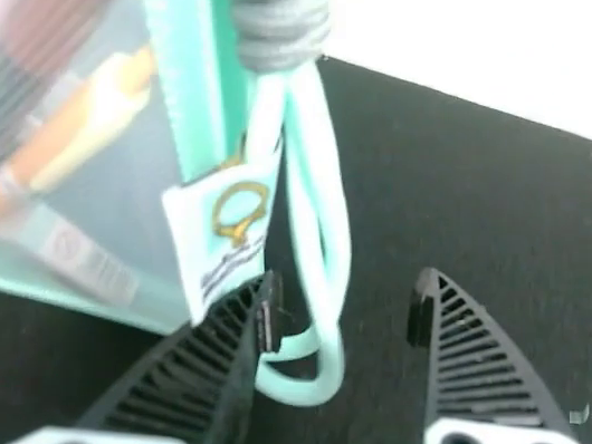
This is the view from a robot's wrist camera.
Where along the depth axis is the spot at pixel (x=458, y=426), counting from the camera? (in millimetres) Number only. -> 78
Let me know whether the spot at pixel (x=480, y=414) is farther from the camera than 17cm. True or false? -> False.
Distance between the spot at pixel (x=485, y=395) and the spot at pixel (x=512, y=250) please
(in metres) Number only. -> 0.210
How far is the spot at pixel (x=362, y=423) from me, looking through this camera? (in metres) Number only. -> 0.204
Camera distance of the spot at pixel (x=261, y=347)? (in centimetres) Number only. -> 12.4
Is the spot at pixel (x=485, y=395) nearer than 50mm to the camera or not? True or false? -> False.
